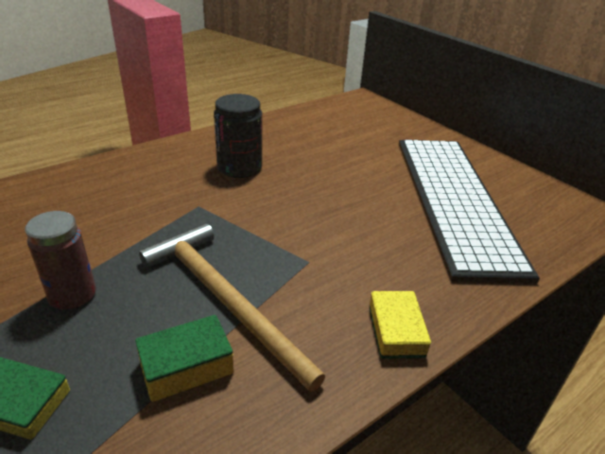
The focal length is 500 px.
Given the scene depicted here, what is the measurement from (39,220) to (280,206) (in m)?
0.39

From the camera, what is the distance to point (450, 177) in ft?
3.08

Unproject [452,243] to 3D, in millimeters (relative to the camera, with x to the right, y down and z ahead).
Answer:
(233, 26, 772)

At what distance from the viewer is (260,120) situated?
0.89 meters

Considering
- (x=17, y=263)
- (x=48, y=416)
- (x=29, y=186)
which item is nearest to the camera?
(x=48, y=416)

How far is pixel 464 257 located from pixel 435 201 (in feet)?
0.49

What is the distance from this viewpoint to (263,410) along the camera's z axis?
1.779 ft

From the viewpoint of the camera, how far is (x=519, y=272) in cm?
72.7

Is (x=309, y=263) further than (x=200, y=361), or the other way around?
(x=309, y=263)

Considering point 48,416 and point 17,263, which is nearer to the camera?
point 48,416

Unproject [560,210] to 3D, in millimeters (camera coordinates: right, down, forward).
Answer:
(464, -30, 895)

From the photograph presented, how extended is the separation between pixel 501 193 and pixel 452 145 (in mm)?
169

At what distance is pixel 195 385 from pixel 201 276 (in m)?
0.17

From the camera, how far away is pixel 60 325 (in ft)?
2.04

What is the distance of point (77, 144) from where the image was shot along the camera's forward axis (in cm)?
256.3

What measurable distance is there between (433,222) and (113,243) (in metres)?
0.51

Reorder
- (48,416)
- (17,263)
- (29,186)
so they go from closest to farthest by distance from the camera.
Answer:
(48,416) < (17,263) < (29,186)

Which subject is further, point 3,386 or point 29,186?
point 29,186

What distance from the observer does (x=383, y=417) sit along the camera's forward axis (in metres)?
0.55

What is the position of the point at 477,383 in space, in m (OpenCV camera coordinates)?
(0.481, 0.429, 1.362)

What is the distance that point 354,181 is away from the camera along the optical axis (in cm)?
94.3

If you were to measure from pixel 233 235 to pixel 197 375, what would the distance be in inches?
11.09

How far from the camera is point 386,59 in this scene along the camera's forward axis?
1.24m
